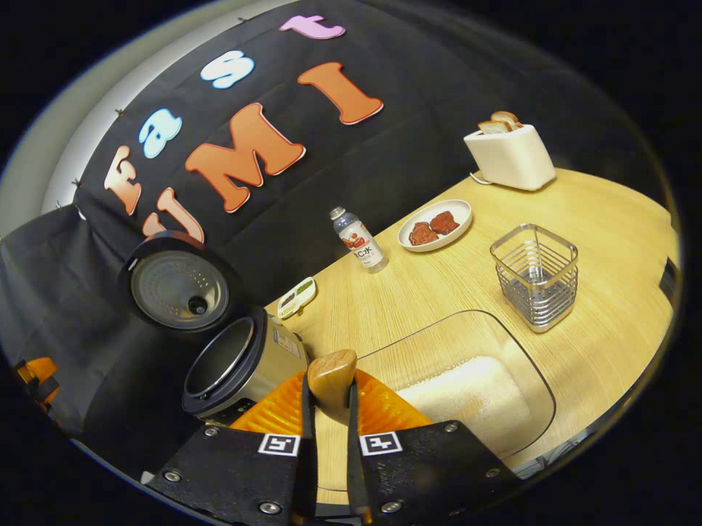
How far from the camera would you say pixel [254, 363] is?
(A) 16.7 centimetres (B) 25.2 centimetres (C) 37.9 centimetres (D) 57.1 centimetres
(B)
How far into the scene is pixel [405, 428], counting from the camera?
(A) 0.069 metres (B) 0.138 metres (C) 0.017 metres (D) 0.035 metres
(A)
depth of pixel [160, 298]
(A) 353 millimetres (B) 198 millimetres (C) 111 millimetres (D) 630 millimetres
(A)
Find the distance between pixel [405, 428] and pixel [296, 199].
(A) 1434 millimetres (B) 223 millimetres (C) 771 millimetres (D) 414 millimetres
(C)
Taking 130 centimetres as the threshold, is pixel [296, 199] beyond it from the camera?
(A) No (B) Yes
(A)
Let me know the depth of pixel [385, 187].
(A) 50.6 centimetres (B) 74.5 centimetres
(B)
